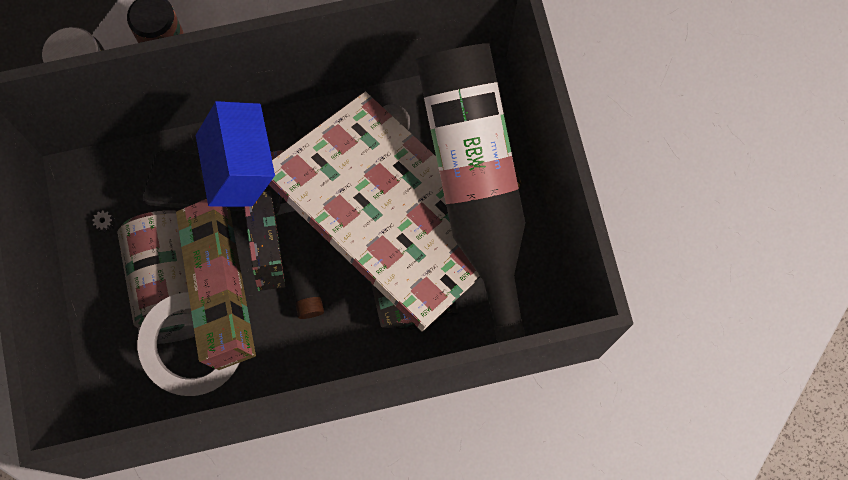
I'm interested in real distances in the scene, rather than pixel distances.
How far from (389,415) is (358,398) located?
14.6 centimetres

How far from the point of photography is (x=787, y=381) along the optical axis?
1.340m

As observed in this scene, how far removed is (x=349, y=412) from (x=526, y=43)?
0.453m

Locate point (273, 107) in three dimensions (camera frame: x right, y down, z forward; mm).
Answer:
(-183, -161, 1416)

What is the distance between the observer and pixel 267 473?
130.9cm

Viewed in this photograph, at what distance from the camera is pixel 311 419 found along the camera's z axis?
126.5cm

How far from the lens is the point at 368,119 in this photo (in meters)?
1.266

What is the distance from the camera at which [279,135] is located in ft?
4.413

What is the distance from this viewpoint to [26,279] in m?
1.211

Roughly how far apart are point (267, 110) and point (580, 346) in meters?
0.491

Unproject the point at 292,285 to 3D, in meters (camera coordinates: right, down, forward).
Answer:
(-0.150, 0.052, 1.323)

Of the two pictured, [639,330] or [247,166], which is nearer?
[247,166]

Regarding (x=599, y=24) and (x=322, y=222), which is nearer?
(x=322, y=222)

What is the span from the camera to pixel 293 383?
1.332m

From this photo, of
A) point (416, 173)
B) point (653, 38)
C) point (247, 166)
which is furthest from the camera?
point (653, 38)

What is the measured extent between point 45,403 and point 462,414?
0.454 meters

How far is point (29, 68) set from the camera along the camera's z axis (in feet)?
3.917

